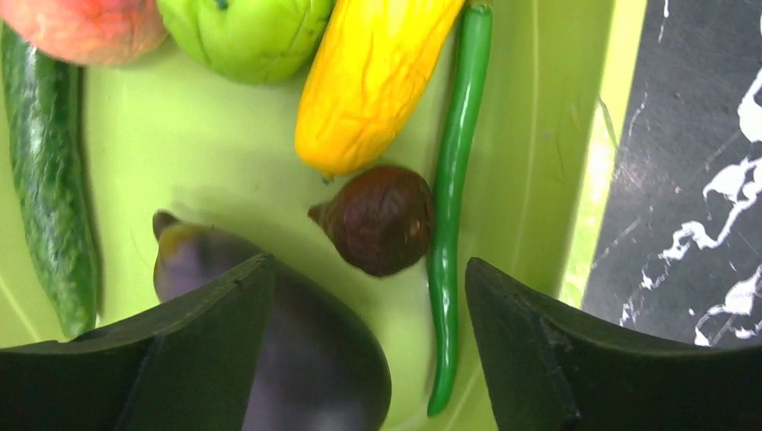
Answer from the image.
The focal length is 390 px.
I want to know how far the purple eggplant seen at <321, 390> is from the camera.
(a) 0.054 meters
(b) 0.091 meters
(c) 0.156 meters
c

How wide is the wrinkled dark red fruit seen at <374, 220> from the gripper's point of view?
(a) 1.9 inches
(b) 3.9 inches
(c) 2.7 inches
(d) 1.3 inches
a

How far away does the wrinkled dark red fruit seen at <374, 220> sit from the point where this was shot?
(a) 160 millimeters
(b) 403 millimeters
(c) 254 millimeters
a

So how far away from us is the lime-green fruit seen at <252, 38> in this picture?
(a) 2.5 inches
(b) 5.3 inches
b

